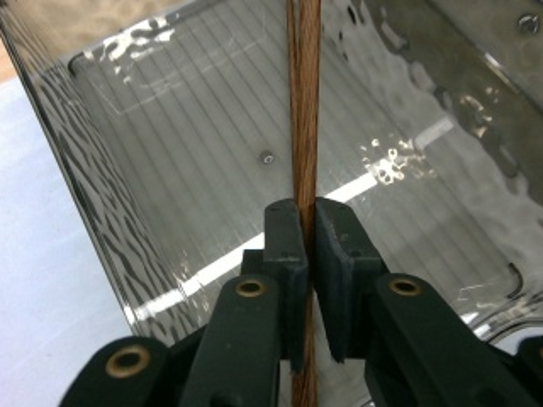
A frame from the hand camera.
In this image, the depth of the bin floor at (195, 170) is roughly 20.7 cm.
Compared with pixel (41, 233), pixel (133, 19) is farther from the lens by 3.8 cm.
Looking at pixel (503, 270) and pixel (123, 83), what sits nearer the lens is pixel (503, 270).
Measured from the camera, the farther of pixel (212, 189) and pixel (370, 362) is pixel (212, 189).
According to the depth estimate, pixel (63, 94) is 18.9 cm from the camera.
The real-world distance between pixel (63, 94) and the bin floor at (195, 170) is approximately 7.7 cm.
